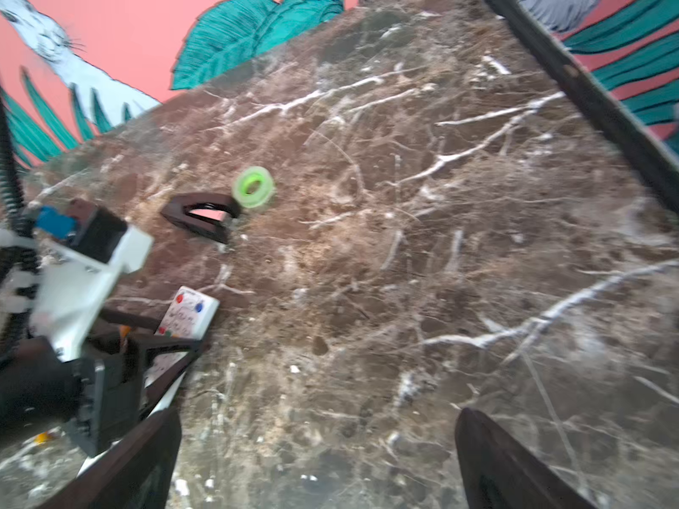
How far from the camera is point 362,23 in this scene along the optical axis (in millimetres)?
439

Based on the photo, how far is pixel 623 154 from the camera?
27.1 cm

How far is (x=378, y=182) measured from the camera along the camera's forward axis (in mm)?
319

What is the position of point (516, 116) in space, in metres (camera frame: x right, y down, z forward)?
(0.178, -0.130, 0.311)

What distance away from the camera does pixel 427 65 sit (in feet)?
1.22

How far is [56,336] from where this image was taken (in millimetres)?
168

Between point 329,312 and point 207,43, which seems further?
point 207,43

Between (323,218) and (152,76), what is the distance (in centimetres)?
45.5

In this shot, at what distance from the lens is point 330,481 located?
0.22m

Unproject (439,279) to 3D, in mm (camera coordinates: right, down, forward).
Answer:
(88, 21, 262)

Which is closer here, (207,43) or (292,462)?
(292,462)

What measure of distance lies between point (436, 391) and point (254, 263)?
0.21m

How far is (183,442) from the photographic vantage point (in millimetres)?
253

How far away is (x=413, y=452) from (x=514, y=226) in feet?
0.64

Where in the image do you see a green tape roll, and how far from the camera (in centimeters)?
[254, 187], 35.7 centimeters

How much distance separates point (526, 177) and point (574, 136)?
2.25 inches

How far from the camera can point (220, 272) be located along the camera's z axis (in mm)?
320
